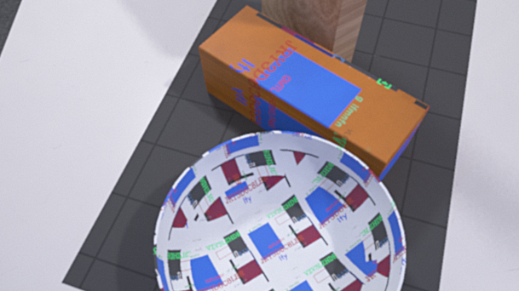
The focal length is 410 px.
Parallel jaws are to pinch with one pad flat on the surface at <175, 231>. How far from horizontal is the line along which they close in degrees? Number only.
27
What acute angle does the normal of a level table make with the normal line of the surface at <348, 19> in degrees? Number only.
90
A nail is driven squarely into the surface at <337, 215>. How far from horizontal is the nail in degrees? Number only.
49
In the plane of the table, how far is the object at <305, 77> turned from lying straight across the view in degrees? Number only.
39
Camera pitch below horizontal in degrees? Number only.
58
